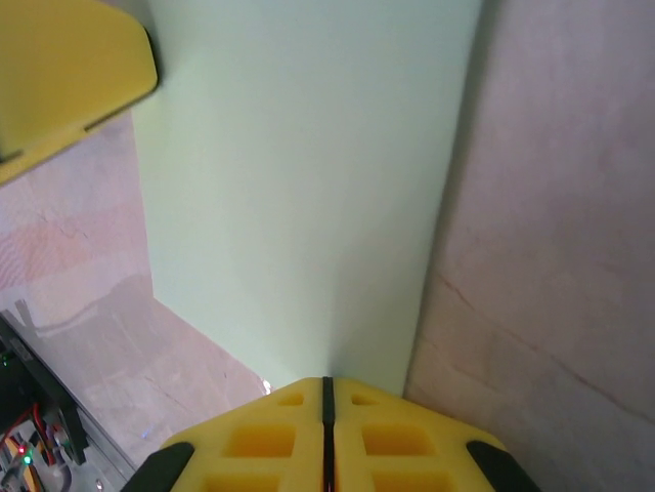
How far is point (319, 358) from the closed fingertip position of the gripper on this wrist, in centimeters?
1.0

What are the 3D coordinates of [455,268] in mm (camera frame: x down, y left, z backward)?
(3, -21, -64)

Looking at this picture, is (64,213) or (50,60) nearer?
(50,60)

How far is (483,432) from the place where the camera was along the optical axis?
0.223 feet

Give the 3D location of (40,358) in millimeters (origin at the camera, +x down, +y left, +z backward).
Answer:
(97, 247, -348)

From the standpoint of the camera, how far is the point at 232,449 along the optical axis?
0.066 meters

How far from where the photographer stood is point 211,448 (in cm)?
6.2

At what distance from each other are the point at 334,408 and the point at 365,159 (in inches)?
1.79

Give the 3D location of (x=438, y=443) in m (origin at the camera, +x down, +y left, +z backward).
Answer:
(0.031, -0.018, -0.062)

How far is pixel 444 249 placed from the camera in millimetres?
64

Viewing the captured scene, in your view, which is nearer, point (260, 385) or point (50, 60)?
point (50, 60)

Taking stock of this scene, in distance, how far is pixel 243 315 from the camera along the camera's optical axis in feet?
0.359

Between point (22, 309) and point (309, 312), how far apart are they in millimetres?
339

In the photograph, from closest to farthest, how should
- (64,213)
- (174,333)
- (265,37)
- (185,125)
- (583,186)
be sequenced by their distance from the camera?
(583,186) < (265,37) < (185,125) < (174,333) < (64,213)

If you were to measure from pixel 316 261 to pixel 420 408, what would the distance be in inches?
1.34

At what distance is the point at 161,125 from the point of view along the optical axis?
105 mm

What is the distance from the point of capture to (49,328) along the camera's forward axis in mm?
280

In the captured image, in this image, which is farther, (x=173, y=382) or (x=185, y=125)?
(x=173, y=382)

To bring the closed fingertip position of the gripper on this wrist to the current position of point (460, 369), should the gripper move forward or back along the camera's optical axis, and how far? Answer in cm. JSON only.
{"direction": "back", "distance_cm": 2.3}

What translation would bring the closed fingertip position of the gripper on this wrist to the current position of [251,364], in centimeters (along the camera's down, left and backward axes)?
(-0.2, 2.2, -2.2)

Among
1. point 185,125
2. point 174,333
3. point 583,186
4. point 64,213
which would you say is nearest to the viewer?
point 583,186

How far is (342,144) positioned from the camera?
0.070m

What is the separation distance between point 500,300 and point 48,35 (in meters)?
0.092

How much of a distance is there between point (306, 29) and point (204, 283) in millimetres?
76

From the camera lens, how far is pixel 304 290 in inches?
3.52

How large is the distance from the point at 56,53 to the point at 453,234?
0.080 metres

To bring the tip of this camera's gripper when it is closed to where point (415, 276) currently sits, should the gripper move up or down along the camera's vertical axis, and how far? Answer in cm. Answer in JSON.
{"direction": "up", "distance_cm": 3.0}
